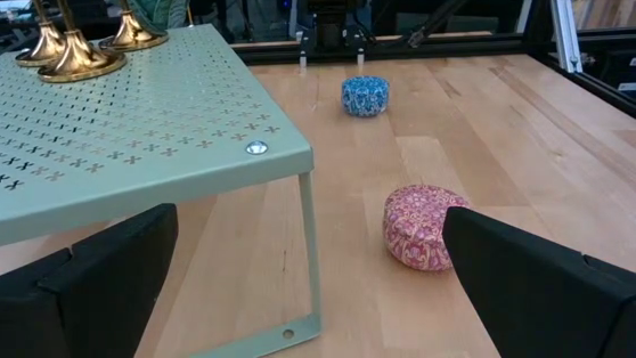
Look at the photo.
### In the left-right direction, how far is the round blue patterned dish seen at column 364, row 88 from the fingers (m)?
0.107 right

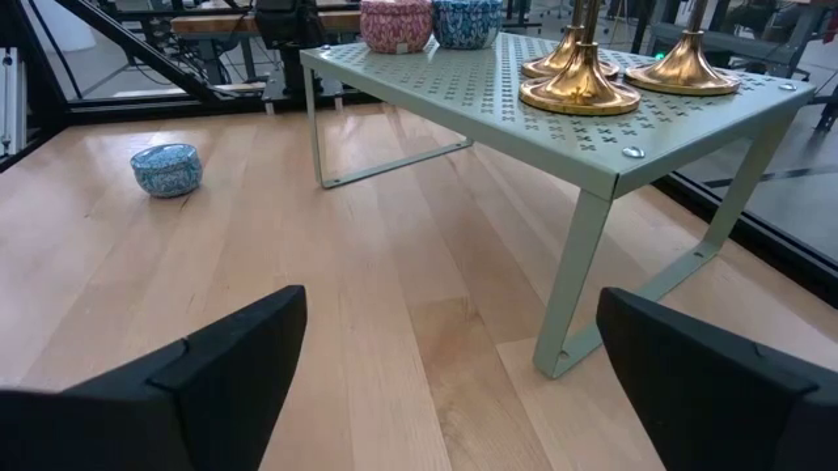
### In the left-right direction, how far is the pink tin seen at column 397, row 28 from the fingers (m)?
0.028 left

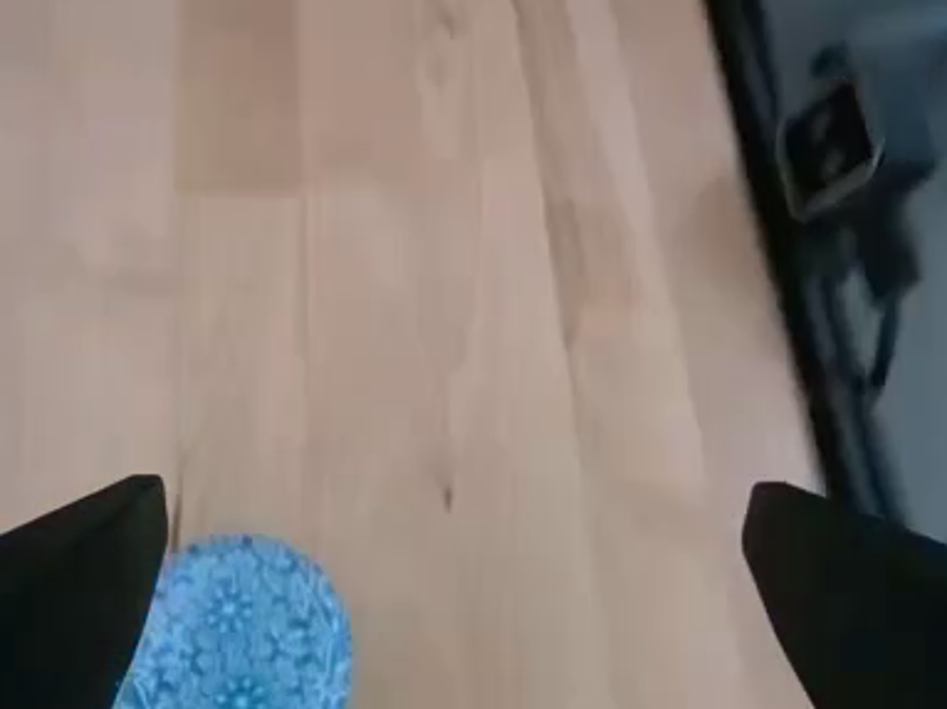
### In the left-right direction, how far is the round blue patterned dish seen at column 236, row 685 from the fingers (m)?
0.047 left

